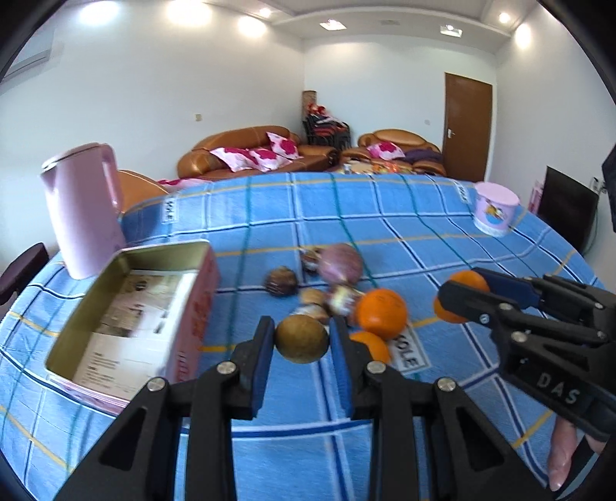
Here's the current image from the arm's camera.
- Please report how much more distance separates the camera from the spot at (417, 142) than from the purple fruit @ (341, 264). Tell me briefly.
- Looks like 272.3 cm.
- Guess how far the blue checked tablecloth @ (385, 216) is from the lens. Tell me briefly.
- I'd estimate 40.1 cm.
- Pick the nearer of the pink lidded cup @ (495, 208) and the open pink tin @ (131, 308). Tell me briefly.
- The nearer one is the open pink tin.
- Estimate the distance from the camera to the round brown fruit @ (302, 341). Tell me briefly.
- 10.8 cm.
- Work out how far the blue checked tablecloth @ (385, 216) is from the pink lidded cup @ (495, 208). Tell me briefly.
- Approximately 22.9 cm.
